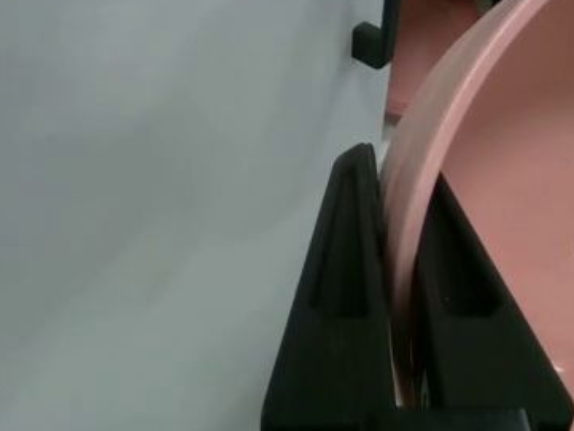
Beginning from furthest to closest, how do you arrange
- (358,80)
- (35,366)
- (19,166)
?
(358,80), (35,366), (19,166)

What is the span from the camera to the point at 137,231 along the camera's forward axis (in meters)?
0.254

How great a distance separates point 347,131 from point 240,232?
0.327 ft

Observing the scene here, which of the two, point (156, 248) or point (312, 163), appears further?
point (312, 163)

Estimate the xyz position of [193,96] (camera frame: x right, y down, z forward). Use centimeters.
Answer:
(-4.0, -5.2, 22.9)

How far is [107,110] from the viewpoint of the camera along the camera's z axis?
20.2 centimetres

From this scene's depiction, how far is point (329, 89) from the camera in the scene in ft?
1.001

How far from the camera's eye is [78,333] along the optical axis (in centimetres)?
26.4

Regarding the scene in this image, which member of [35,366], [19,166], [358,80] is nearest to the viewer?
[19,166]

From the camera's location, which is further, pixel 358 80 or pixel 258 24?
pixel 358 80

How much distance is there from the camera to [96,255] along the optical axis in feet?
0.796

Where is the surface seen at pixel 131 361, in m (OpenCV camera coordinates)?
(-0.088, 0.083, 0.312)

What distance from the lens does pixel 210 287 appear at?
33.1cm

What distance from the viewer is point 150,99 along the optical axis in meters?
0.214

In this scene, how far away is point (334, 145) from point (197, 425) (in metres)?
0.255

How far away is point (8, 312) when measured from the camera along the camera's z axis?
22.5cm

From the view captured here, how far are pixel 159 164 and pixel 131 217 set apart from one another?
0.091ft

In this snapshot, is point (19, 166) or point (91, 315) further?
point (91, 315)

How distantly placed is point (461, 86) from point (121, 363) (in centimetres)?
27.0

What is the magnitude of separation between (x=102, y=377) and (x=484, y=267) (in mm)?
269

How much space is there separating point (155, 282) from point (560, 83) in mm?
221

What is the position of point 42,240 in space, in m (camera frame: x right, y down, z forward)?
(-0.095, 0.010, 0.216)

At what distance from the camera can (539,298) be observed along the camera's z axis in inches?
6.09
